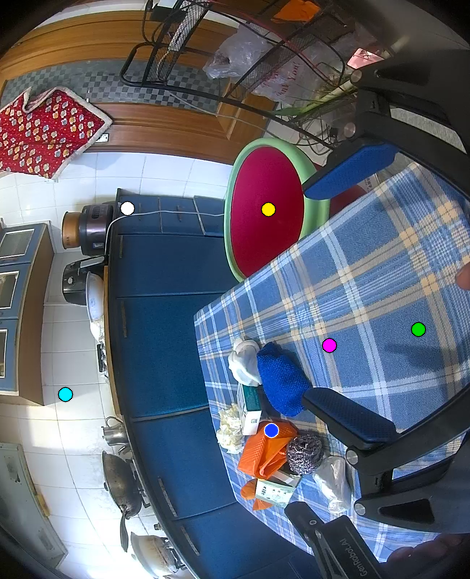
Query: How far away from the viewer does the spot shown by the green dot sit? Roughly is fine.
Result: about 123 mm
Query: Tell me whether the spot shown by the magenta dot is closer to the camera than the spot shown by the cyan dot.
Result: yes
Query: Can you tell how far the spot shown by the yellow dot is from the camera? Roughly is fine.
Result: about 456 mm
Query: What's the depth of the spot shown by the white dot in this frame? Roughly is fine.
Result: about 1099 mm
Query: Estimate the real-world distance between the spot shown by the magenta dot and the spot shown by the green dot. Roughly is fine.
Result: about 92 mm
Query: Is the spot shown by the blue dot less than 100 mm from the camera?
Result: no
